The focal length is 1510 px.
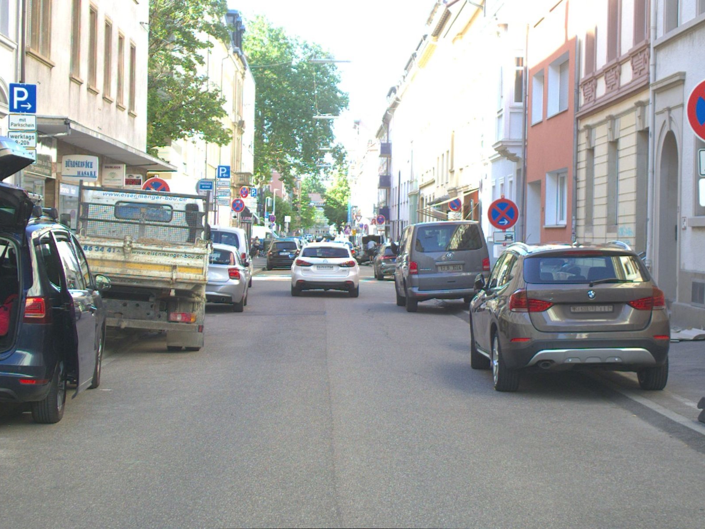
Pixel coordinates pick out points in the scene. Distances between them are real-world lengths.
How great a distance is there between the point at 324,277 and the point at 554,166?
671cm

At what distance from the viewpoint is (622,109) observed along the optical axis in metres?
31.0

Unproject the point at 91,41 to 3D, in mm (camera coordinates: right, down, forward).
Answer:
(-6377, -5429, 36832)

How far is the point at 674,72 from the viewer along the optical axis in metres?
26.6

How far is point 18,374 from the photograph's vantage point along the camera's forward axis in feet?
38.4

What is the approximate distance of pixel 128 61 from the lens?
42.5 m

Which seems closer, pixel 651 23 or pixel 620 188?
pixel 651 23

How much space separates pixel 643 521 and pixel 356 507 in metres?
1.64

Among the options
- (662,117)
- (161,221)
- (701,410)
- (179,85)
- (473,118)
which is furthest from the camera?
(473,118)

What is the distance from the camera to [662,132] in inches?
1116

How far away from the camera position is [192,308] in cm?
2041

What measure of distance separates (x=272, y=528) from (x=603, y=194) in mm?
26817

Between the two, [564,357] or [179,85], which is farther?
[179,85]

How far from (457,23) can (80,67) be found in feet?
135

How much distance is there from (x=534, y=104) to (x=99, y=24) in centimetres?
1298

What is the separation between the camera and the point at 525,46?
43274 millimetres

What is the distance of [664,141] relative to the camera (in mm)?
26793

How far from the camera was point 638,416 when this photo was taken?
46.8ft

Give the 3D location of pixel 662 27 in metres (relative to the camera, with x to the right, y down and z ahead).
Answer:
(5.77, -4.37, 28.18)

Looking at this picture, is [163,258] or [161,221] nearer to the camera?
[163,258]

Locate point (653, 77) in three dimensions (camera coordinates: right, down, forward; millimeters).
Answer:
(5555, -3428, 27972)

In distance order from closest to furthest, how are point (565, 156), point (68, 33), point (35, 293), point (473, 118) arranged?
point (35, 293) < point (68, 33) < point (565, 156) < point (473, 118)

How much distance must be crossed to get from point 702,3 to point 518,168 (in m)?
24.2
